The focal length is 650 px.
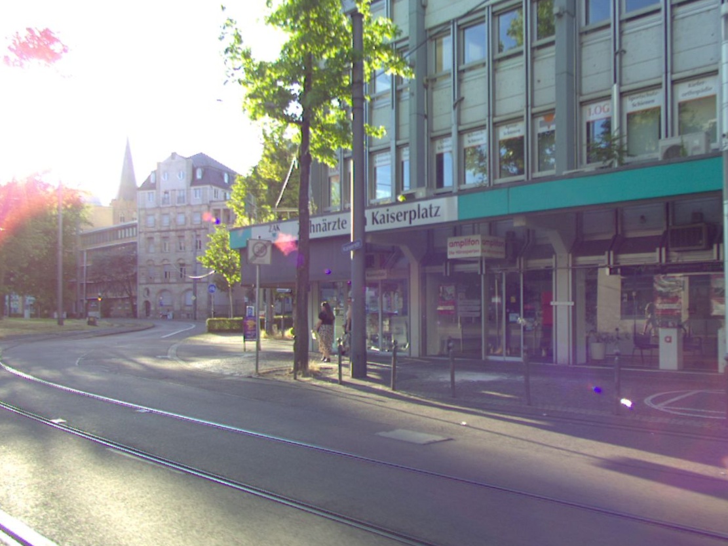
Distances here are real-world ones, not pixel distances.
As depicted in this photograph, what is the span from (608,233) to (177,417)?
10.2m

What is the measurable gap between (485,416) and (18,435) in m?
6.96

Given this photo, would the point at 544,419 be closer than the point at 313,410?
Yes

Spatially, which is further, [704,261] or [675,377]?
[675,377]

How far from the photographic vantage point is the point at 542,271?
1586 centimetres

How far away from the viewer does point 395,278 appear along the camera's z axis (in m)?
19.4

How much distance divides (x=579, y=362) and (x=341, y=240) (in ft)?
21.9

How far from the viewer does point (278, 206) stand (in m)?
34.6

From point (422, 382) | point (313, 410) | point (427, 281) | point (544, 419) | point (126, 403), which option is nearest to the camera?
point (544, 419)

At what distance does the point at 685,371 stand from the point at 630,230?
327 cm

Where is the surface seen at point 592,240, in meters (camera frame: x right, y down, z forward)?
(5.44, -0.74, 15.29)

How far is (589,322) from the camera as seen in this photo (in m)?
15.6

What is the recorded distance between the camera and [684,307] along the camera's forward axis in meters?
13.6

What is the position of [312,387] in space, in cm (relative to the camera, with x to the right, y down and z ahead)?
(-116, 258, 1513)

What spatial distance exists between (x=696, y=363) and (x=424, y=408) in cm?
663

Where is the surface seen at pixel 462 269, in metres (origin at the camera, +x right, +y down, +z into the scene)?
(2.37, -0.07, 15.52)

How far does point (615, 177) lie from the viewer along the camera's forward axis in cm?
1467

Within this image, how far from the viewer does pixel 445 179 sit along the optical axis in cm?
2147

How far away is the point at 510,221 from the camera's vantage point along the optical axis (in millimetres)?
13615

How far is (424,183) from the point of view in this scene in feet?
61.8

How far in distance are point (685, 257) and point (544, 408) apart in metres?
4.68

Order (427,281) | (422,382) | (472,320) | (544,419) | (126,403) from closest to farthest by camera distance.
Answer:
(544,419) → (126,403) → (422,382) → (472,320) → (427,281)

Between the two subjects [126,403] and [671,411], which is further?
[126,403]
